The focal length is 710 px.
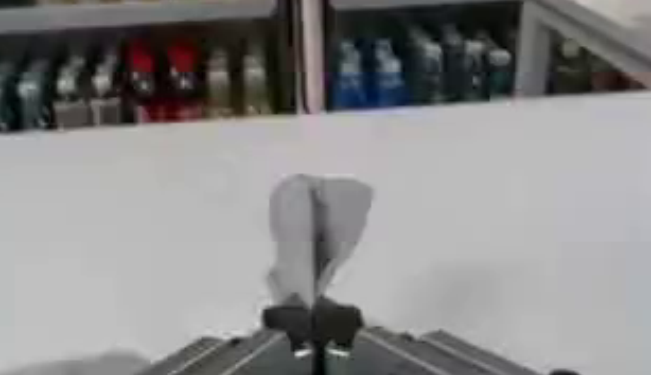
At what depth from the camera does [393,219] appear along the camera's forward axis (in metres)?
0.44

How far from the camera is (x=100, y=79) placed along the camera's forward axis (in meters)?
1.32

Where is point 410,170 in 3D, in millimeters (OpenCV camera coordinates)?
(59, -12, 494)

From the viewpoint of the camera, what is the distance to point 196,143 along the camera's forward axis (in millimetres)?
537

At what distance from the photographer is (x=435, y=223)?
433 mm

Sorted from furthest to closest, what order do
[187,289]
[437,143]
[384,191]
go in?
[437,143]
[384,191]
[187,289]

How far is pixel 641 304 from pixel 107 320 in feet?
0.89

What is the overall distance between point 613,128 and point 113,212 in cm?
37.9

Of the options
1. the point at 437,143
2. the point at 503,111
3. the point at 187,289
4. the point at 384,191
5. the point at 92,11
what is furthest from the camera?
the point at 92,11

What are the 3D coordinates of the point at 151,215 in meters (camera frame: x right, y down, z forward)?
(-0.111, 0.017, 0.444)

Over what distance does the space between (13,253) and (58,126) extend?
0.98m

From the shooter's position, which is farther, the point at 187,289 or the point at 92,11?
the point at 92,11

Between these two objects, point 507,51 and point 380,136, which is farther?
point 507,51

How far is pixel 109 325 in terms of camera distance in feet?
1.15

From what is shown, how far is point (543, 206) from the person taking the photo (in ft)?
1.48

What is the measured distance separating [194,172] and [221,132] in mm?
73

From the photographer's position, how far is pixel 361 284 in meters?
0.38

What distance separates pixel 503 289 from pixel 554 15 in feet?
2.60

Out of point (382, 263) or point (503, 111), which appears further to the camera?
point (503, 111)

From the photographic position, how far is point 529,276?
15.06 inches

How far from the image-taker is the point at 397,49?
1465 millimetres

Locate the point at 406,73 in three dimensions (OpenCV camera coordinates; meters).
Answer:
(0.158, -0.228, 1.398)

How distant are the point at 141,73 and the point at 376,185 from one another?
3.131 ft
